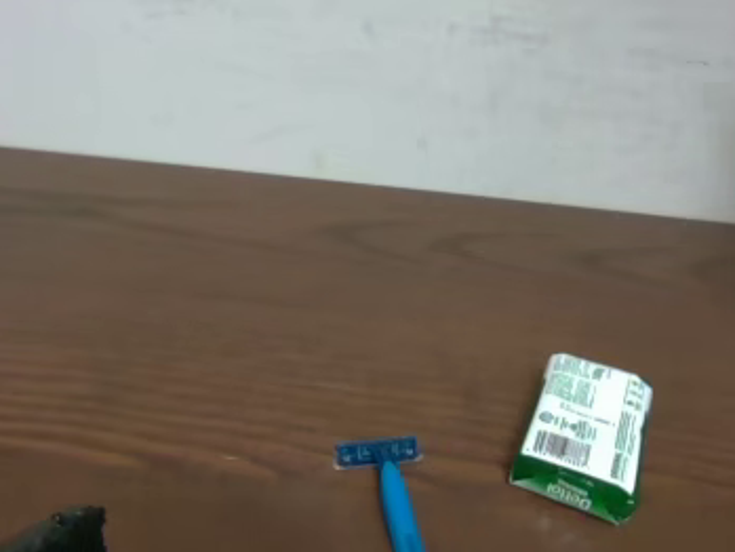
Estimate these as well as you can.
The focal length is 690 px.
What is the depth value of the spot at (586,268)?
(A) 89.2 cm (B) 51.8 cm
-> (B)
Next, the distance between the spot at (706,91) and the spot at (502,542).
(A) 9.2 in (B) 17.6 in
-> (B)
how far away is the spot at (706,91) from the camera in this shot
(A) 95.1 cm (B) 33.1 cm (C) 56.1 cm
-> (C)
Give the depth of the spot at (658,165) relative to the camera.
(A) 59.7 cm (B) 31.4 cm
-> (A)
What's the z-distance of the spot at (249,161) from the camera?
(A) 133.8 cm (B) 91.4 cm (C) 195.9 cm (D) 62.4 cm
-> (D)
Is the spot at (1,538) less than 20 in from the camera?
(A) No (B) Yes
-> (B)
